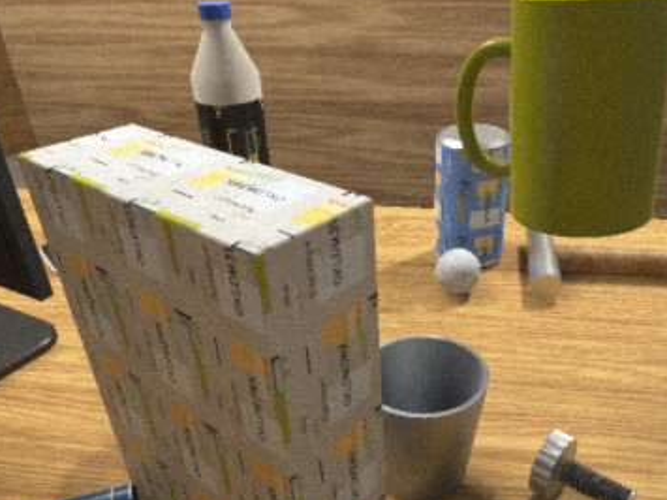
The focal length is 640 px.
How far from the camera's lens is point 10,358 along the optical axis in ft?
1.657

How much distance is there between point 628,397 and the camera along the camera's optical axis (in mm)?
419

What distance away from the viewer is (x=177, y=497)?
1.126 ft

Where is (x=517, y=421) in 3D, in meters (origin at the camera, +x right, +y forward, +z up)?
(0.124, 0.408, -0.115)

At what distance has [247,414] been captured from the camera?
0.808ft

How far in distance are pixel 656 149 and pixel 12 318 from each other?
50.1cm

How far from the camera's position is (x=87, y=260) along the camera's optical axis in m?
0.293

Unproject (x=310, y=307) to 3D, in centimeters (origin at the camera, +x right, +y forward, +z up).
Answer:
(-0.7, 22.6, -2.1)

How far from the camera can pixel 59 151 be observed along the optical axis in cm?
30.0

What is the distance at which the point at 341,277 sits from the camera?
0.233 meters

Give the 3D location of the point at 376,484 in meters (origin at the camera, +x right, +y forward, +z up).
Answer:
(0.021, 0.295, -0.112)

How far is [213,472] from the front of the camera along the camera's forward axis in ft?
0.965

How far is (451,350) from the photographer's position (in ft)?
1.192
